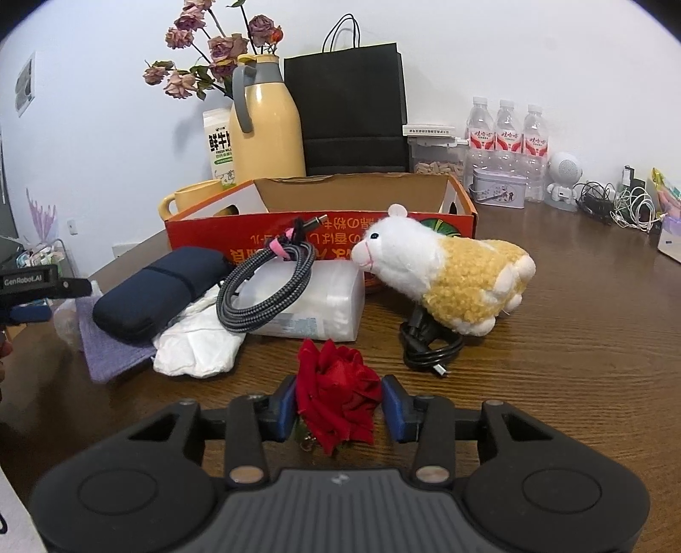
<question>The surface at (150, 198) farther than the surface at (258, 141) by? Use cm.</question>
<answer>44.7</answer>
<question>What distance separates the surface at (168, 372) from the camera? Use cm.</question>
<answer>19.0</answer>
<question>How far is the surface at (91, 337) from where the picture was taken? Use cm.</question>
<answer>19.9</answer>
